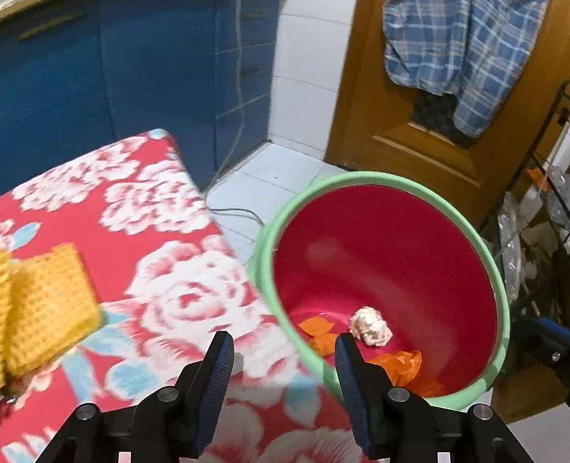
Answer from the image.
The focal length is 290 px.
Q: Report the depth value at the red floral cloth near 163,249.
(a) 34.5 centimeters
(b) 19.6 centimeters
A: (b) 19.6 centimeters
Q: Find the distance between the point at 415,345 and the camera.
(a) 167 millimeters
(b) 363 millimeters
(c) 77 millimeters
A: (b) 363 millimeters
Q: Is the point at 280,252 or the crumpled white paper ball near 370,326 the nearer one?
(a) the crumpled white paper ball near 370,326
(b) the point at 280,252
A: (b) the point at 280,252
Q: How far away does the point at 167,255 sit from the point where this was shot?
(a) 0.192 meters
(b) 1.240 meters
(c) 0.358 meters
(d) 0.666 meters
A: (a) 0.192 meters
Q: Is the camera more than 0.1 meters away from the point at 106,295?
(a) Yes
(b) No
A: (a) Yes
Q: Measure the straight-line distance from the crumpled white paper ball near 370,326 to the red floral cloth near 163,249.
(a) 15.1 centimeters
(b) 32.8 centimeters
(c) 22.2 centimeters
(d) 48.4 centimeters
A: (b) 32.8 centimeters
